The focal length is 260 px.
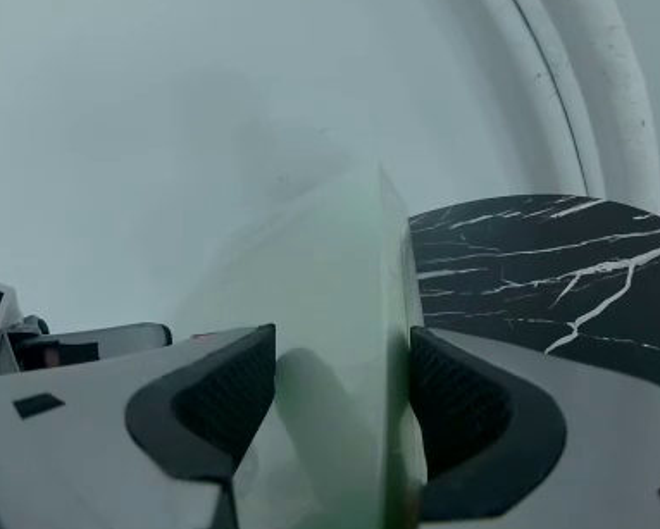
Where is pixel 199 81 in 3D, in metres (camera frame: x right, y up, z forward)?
(-0.327, 0.424, 0.491)

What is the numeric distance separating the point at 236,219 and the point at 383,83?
0.53m

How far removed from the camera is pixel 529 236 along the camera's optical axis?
281 mm

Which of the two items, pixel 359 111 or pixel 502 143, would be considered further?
pixel 502 143

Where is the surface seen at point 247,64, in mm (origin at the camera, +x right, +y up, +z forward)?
(-213, 478, 502)

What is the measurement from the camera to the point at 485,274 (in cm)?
28.3

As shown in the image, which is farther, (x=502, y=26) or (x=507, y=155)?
(x=507, y=155)

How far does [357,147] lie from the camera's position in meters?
0.61

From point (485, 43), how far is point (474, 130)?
29.6cm

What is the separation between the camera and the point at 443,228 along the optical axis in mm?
444

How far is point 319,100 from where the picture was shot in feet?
1.84

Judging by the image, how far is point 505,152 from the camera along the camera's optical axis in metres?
0.69

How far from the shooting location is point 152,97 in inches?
18.76

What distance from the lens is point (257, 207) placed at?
60.6 cm

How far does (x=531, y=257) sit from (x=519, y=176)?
2.266 feet

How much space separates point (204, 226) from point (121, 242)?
21.9 cm

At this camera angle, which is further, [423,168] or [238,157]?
[423,168]
